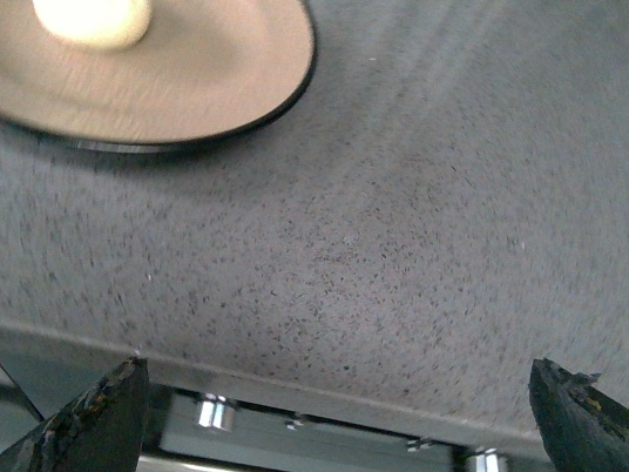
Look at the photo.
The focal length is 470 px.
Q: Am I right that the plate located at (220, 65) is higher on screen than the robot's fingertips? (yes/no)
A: Yes
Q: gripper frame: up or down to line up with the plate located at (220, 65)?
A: Up
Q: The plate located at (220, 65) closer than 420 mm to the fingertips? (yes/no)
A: Yes
